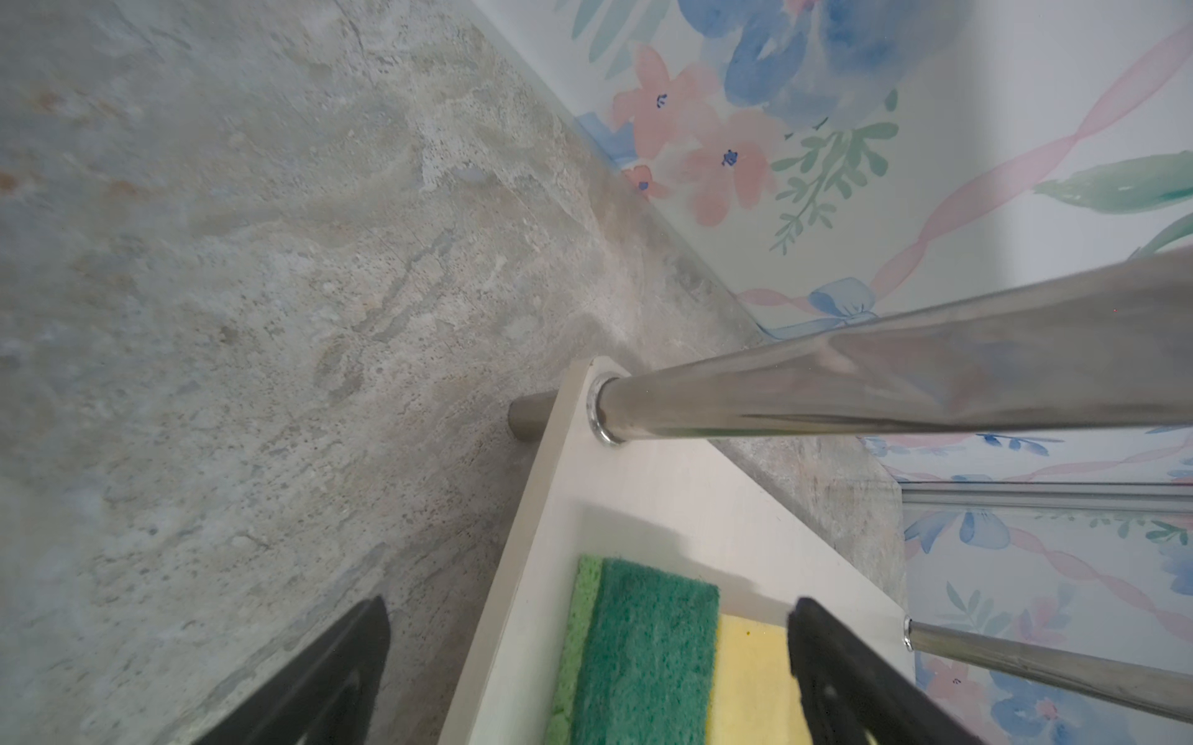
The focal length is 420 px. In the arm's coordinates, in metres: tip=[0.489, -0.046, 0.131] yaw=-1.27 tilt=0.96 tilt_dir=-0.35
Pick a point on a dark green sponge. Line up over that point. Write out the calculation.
Dark green sponge: at (645, 644)
Spot straight below the gripper: (403, 563)
Gap right in the image ≈ 0.058 m
Gap up in the image ≈ -0.023 m
Image right, in the arm's axes = (cos(yaw), sin(yaw)) = (cos(-1.27), sin(-1.27)) = (0.296, -0.955)
Image up, in the arm's axes = (-sin(yaw), cos(yaw)) = (0.955, 0.296)
Move = gap right * image right + gap up * image up = 0.058 * (0.296, -0.955) + (-0.023) * (0.955, 0.296) = (-0.005, -0.062) m
Goal = tip + move = (0.489, -0.046) + (-0.005, -0.062) = (0.484, -0.108) m
Distance to move = sqrt((-0.005)^2 + (-0.062)^2) = 0.062 m
Lined up before the move (within 0.02 m)? 0.062 >= 0.02, so no
